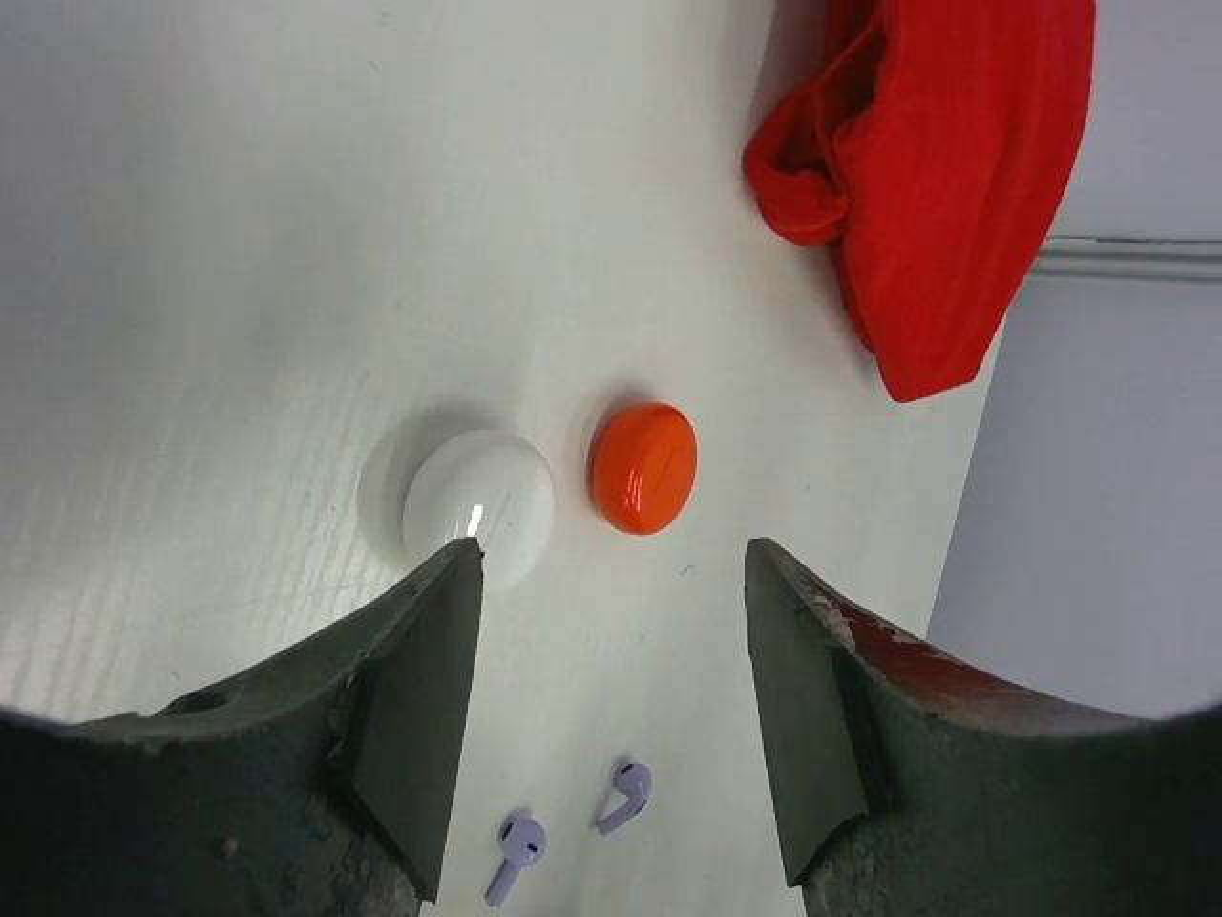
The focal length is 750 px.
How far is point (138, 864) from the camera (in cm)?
4.7
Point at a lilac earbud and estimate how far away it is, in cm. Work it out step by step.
Position in the image: (634, 782)
Endpoints: (616, 830), (639, 765)
Apparent span = √((639 - 616)² + (830 - 765)²) = 69 px
Real span ≈ 2.8 cm
Distance = focal length × real span / apparent span = 750 × 2.8 / 69 = 30.4 cm
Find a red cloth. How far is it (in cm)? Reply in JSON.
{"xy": [923, 157], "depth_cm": 29.2}
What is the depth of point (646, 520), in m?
0.267
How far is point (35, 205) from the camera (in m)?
0.128
